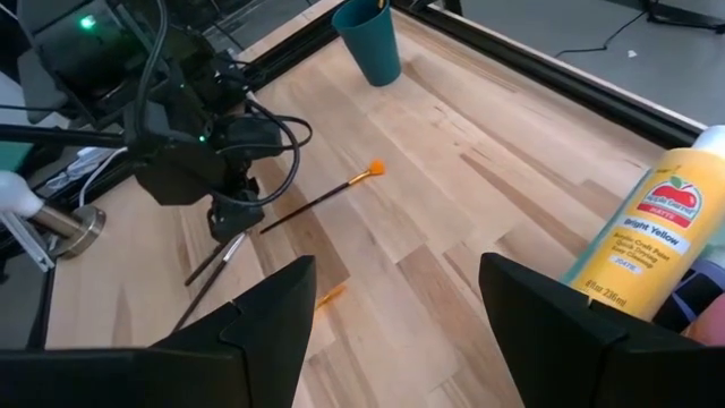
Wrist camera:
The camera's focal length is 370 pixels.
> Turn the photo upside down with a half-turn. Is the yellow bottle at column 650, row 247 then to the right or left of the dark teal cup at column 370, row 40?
left
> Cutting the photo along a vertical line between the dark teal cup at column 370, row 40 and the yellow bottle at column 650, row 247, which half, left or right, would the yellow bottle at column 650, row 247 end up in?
right
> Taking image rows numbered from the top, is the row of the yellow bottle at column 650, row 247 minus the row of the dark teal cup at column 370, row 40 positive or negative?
positive
